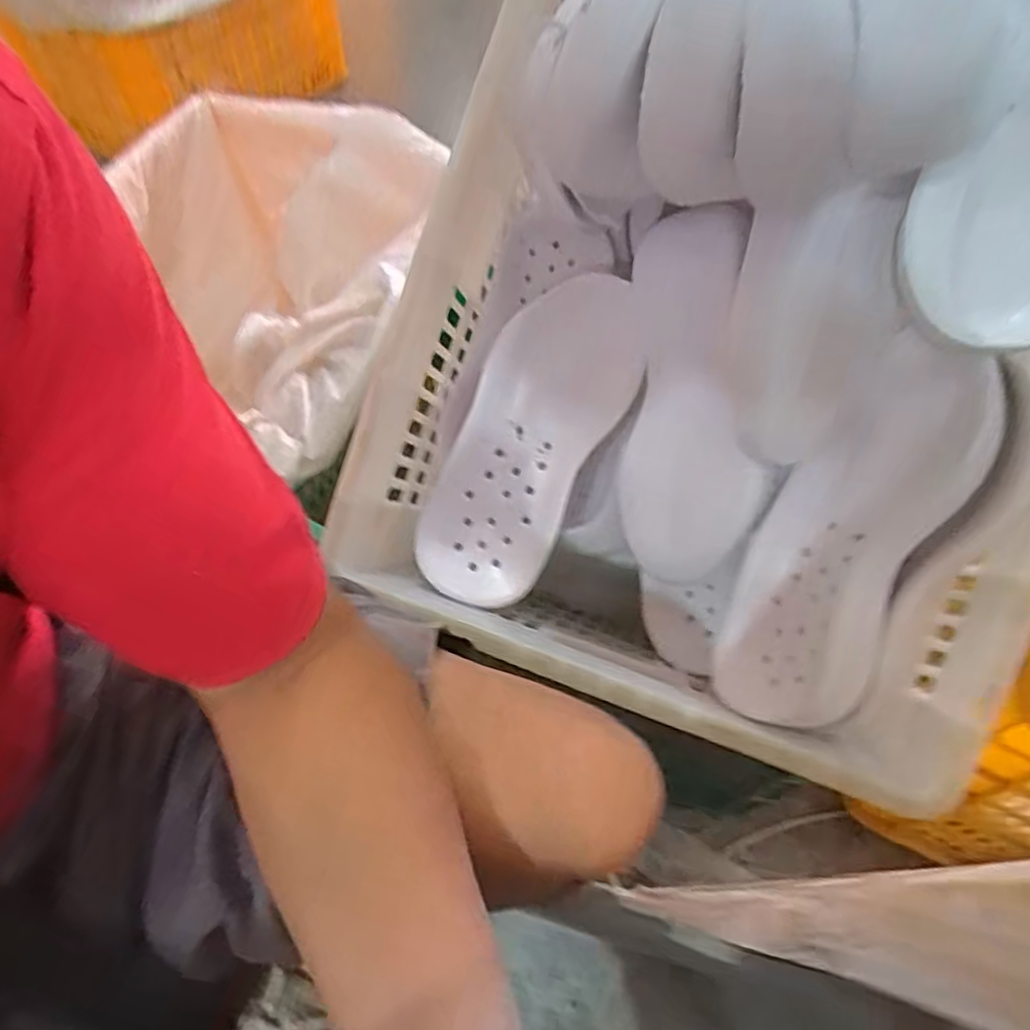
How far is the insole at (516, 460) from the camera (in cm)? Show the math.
Opposite edges: (612, 275), (451, 598)
True span: about 31.0 cm
Apparent span = sqrt((612 - 451)^2 + (598 - 275)^2) = 361 px
Focal length: about 690 px
Distance = focal length * true span / apparent span = 690 * 31.0 / 361 = 59.3 cm
